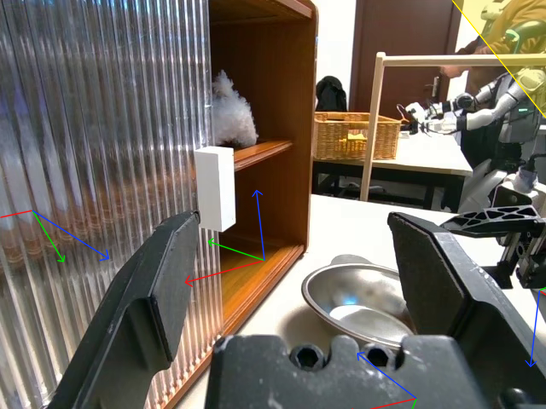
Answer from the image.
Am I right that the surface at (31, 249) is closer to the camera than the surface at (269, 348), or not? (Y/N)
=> N.
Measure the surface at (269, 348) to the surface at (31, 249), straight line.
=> 0.138 m.
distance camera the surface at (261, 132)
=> 0.485 m.
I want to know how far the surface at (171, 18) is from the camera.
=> 0.206 m.
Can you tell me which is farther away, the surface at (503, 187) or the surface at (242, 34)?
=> The surface at (242, 34).
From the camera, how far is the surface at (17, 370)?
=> 0.153 m.
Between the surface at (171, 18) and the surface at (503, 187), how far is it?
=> 0.349 m.
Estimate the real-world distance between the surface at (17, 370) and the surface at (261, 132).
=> 0.391 m.
